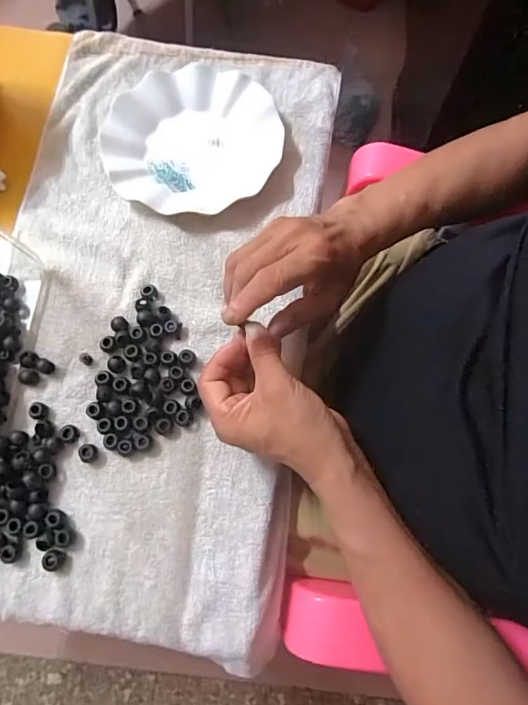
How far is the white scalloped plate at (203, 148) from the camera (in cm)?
46.8
